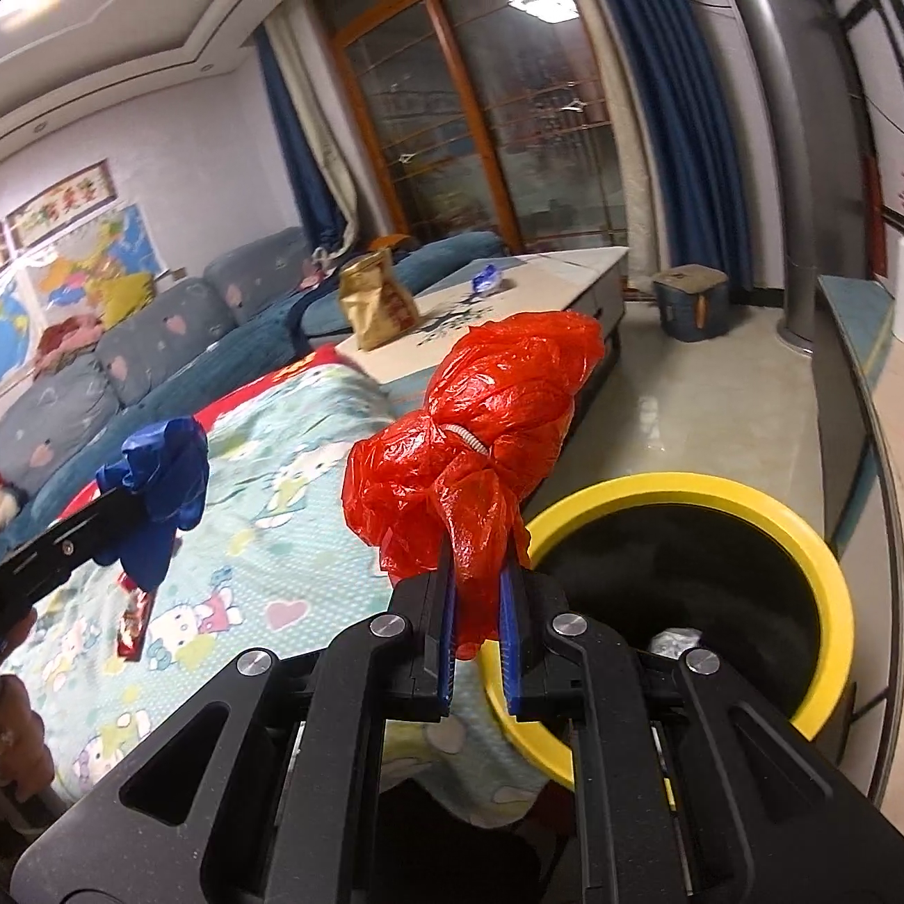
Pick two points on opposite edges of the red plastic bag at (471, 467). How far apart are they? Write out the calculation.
True span ≈ 5.2 cm
Opposite edges: (377, 433), (532, 490)
Apparent span = √((532 - 377)² + (490 - 433)²) = 165 px
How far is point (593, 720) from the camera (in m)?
0.053
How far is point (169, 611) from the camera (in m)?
0.294
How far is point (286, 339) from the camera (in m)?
2.156
